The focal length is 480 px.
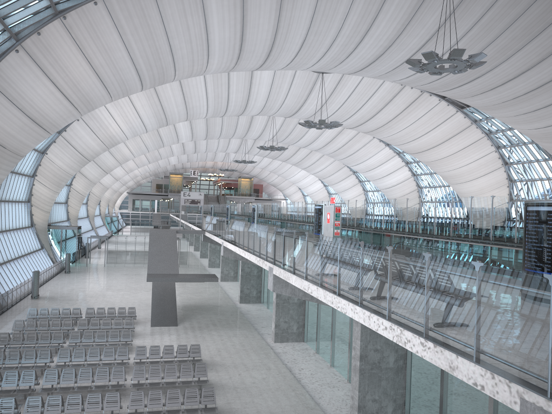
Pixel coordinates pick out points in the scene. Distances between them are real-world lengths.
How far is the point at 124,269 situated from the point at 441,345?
46.4 meters

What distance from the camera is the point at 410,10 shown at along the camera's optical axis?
90.3 feet

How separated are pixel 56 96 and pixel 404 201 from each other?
19.2 meters

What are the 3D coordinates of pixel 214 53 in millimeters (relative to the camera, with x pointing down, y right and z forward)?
(-9210, -3706, 28707)

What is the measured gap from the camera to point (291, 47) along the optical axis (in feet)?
97.6

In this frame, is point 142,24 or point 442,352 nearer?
point 442,352

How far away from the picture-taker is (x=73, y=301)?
3152 centimetres

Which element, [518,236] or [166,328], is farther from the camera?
[166,328]

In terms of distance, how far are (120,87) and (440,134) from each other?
114 ft

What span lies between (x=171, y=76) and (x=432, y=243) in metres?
21.6

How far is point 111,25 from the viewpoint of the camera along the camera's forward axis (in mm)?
23751

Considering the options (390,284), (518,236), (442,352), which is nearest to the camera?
(442,352)

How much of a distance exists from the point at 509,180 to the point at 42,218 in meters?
48.3

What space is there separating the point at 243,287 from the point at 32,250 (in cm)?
2022

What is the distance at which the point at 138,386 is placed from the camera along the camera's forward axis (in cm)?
1610

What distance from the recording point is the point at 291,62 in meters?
32.5

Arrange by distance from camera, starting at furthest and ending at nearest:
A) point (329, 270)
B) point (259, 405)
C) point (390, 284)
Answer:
point (259, 405) > point (329, 270) > point (390, 284)

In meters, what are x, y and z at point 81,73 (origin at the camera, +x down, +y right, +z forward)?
(-7.12, -10.36, 25.41)

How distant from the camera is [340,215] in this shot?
18.6 m

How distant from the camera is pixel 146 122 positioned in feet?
148

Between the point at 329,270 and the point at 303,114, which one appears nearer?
the point at 329,270

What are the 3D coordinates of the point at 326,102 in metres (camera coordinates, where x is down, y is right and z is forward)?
(-10.51, 5.11, 47.91)

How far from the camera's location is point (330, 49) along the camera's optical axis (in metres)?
30.7
